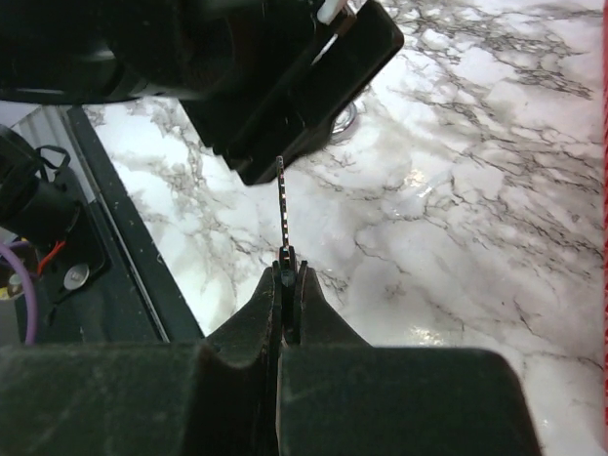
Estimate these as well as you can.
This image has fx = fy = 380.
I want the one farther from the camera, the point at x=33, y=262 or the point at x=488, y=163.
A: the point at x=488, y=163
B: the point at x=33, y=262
B
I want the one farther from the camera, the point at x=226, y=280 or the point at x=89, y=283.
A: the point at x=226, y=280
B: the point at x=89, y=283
B
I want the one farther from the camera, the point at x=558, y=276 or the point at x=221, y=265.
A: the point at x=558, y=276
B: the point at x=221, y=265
B
